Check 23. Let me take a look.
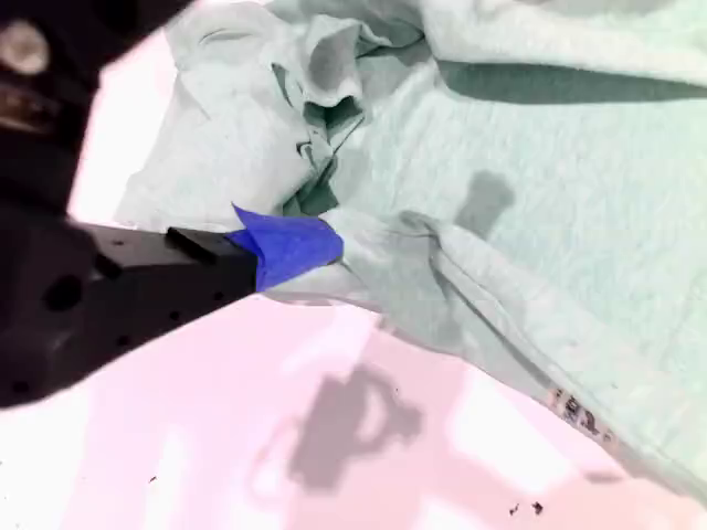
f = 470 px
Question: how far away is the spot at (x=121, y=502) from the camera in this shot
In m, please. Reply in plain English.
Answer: The z-distance from the camera to the spot at (x=121, y=502) is 0.238m.

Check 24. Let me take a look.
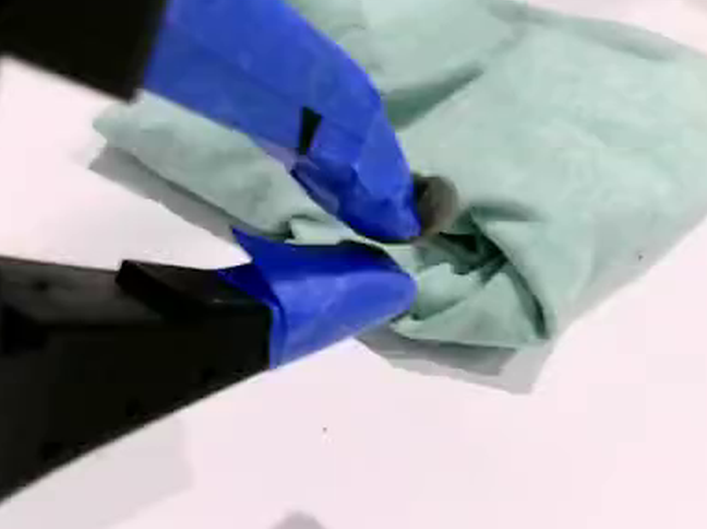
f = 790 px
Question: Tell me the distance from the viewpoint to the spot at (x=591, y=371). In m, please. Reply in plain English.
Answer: Looking through the camera, the spot at (x=591, y=371) is about 0.182m away.

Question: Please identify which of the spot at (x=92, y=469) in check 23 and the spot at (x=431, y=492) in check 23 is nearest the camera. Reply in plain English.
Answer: Comparing the spot at (x=92, y=469) in check 23 and the spot at (x=431, y=492) in check 23, the smaller distance from the camera belongs to the spot at (x=431, y=492) in check 23.

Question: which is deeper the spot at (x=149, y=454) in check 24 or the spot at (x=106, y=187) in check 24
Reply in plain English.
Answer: Comparing the spot at (x=149, y=454) in check 24 with the spot at (x=106, y=187) in check 24, the object at greater depth is the spot at (x=106, y=187) in check 24.

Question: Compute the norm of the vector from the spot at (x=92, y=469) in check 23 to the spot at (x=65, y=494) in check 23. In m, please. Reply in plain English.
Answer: The spot at (x=65, y=494) in check 23 lies at a distance from the spot at (x=92, y=469) in check 23 of about 0.028m.

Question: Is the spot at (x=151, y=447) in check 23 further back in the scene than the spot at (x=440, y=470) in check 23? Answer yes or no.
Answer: yes

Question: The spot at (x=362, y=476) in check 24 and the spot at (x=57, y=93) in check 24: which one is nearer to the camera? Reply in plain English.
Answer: Of the spot at (x=362, y=476) in check 24 and the spot at (x=57, y=93) in check 24, nearest the camera position is the spot at (x=362, y=476) in check 24.

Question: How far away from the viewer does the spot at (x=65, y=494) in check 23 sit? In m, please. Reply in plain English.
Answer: The spot at (x=65, y=494) in check 23 lies at roughly 0.261m from the camera.

